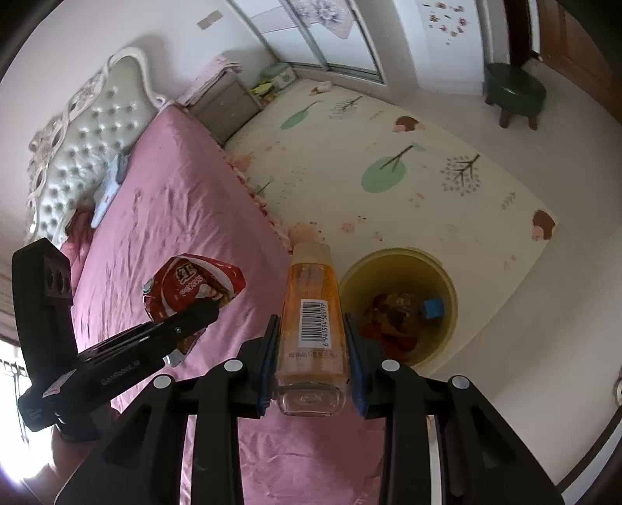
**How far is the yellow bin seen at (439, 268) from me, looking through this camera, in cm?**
47.1 centimetres

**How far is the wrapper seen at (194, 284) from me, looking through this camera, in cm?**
15.9 centimetres

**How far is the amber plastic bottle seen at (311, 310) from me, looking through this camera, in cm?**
10.8 centimetres

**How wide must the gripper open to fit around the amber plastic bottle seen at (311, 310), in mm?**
27 millimetres

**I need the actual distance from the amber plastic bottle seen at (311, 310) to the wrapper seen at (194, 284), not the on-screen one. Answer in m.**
0.099 metres

